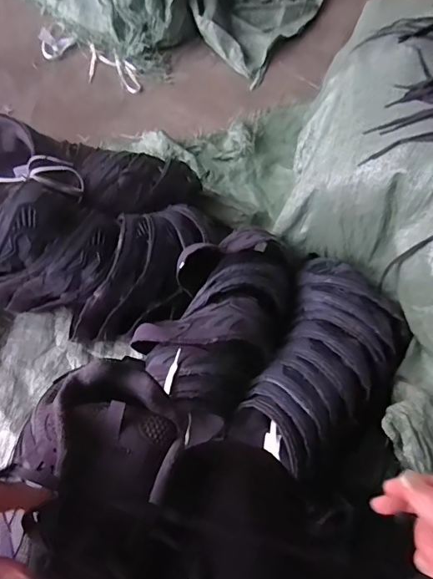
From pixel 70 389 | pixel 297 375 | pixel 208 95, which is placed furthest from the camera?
pixel 208 95

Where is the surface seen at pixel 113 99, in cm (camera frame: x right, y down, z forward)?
(-24.6, -43.6, 119.3)

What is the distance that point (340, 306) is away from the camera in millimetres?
764

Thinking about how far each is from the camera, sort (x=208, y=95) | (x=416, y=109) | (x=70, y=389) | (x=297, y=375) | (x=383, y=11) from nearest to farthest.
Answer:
1. (x=70, y=389)
2. (x=297, y=375)
3. (x=416, y=109)
4. (x=383, y=11)
5. (x=208, y=95)

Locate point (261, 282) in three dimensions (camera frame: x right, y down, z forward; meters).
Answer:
(0.068, -0.006, 0.758)

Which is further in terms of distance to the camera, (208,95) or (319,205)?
(208,95)

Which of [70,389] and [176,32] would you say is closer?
[70,389]

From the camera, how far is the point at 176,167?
0.901 meters

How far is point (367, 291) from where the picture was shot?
0.788 metres

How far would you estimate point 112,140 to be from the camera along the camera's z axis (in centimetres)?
109.5

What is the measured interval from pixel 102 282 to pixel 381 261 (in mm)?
473

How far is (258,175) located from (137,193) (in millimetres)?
324

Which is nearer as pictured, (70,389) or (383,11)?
(70,389)

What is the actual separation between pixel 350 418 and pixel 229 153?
2.136 ft

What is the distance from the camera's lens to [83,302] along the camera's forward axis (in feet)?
2.495

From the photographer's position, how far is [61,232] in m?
0.718

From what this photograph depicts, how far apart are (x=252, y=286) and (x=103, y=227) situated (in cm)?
25.0

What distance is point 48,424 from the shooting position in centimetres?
30.2

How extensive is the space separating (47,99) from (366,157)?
0.779 meters

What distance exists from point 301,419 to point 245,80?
0.901 m

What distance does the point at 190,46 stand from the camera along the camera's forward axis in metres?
1.265

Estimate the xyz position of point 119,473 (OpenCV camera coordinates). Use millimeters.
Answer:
(-66, 126, 304)

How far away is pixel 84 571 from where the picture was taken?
0.274 metres
